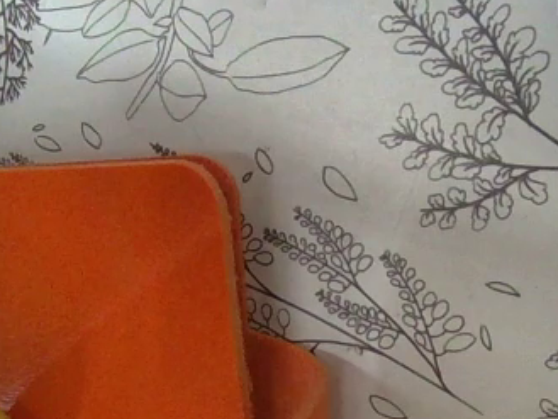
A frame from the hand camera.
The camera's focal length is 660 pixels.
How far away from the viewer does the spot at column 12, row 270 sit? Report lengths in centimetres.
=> Around 11.5 cm
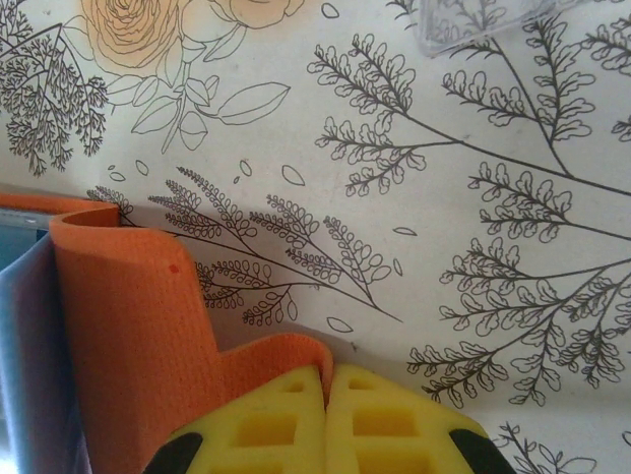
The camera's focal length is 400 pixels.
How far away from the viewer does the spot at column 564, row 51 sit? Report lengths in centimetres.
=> Around 7.0 cm
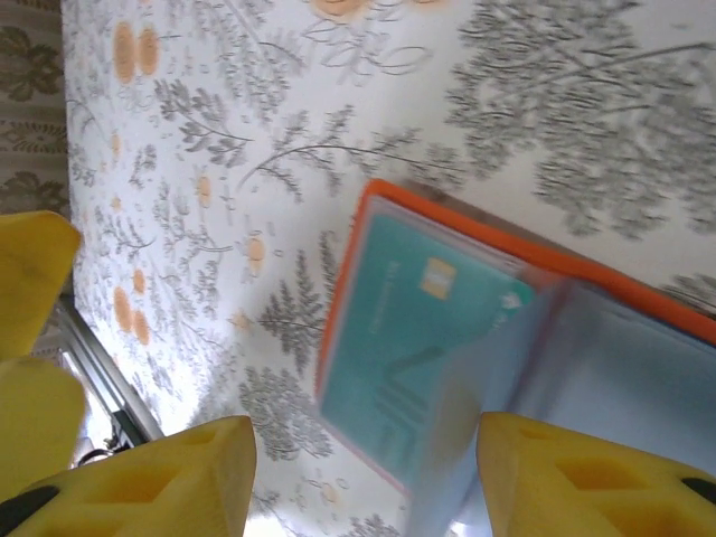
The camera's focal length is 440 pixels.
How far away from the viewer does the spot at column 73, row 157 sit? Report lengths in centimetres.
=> Around 41.4 cm
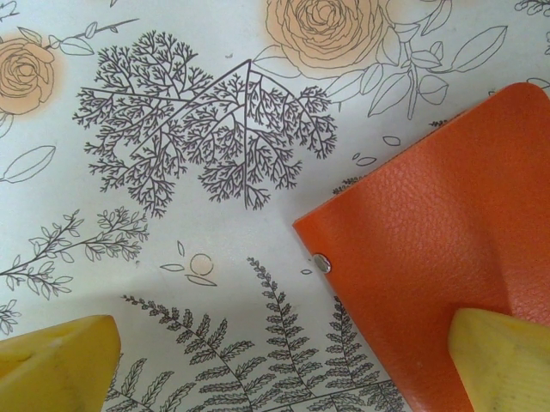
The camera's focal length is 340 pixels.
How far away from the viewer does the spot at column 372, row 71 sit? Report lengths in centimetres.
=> Around 10.6 cm
